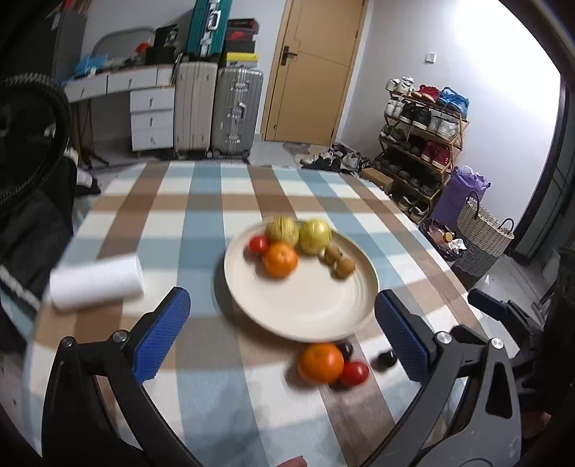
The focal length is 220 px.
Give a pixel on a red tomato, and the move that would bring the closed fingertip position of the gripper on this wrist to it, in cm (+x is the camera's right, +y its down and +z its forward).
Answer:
(258, 245), offset (-2.9, -0.9, 15.2)

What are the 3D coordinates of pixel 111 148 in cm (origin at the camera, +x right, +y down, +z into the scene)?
(-161.2, -72.6, 154.5)

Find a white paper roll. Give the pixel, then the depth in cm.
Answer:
(95, 282), 16.8 cm

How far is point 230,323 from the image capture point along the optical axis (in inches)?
8.49

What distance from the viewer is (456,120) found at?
3.391 feet

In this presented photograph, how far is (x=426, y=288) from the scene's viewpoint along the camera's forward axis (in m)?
0.306

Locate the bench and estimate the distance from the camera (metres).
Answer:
[201,216], 0.352 metres

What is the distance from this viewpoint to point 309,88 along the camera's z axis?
2059 millimetres

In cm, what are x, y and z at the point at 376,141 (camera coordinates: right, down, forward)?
(99.3, -87.5, 204.7)

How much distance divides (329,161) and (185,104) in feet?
4.112

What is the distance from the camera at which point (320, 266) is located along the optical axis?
1.002ft

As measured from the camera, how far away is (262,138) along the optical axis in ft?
7.481

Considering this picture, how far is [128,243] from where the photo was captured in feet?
0.876

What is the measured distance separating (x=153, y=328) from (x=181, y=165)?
49.8 cm

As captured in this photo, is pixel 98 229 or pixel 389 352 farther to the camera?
pixel 98 229

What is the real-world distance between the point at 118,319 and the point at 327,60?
2634 mm

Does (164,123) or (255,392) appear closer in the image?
(255,392)

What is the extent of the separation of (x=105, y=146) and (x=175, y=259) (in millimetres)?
2212

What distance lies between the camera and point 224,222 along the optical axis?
13.83 inches

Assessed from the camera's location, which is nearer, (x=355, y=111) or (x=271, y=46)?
(x=271, y=46)
